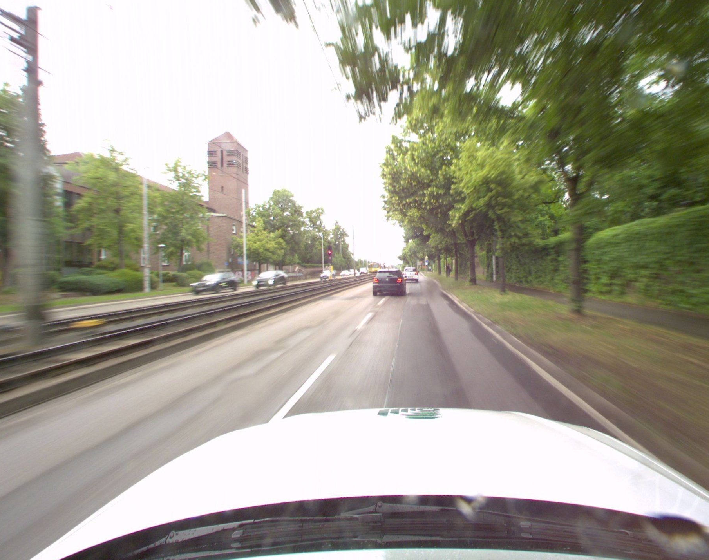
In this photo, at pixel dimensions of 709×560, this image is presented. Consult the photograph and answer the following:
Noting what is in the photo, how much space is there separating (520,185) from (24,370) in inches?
624

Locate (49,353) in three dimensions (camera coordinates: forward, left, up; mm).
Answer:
(8108, 5700, -1353)

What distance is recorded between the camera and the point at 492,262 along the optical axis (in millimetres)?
29117

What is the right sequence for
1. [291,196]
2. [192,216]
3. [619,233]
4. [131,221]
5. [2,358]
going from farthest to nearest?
[291,196], [192,216], [131,221], [619,233], [2,358]

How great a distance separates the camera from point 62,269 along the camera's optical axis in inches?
1427

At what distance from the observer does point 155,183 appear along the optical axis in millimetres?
44085

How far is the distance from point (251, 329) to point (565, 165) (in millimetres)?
9067

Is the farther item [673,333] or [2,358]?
[2,358]

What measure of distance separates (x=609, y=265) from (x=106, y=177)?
3903cm

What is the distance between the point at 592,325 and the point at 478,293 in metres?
8.36

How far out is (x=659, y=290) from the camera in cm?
1018

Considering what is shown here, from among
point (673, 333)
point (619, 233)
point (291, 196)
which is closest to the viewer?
point (673, 333)

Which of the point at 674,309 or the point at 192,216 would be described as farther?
the point at 192,216

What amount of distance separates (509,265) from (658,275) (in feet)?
48.8

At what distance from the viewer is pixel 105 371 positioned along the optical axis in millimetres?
6081

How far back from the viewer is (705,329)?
264 inches

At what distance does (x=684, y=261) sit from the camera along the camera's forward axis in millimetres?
9082

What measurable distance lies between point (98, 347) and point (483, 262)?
31004 mm

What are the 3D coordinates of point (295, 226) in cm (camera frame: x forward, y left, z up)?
(6621, 960, 909)

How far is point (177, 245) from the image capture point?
159 ft

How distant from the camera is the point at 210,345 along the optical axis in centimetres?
829

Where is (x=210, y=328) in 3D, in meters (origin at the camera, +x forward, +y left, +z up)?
(9.44, 3.28, -1.11)

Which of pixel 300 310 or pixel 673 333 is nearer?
pixel 673 333
